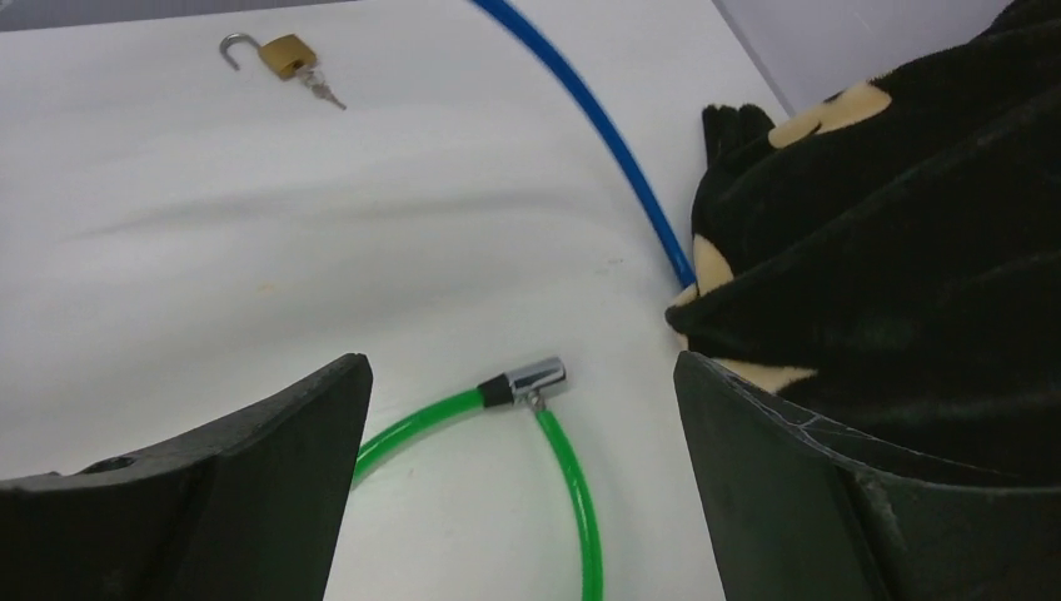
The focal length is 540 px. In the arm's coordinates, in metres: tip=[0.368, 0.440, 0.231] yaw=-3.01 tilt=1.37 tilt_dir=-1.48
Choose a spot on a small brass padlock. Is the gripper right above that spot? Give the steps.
Small brass padlock: at (289, 56)
Going straight down, the gripper lands at: (465, 484)
Gap right in the image ≈ -0.166 m
Gap up in the image ≈ 0.338 m
Image right, in the arm's axes = (cos(yaw), sin(yaw)) = (cos(-3.01), sin(-3.01)) = (-0.991, -0.131)
Image up, in the arm's axes = (-sin(yaw), cos(yaw)) = (0.131, -0.991)
Move = gap right × image right + gap up × image up = -0.166 × (-0.991, -0.131) + 0.338 × (0.131, -0.991) = (0.209, -0.313) m
Target = tip + move = (0.368, 0.440) + (0.209, -0.313) = (0.577, 0.127) m
Distance to move = √(0.209² + (-0.313)²) = 0.376 m
Lined up (within 0.02 m)? 0.376 ≥ 0.02, so no
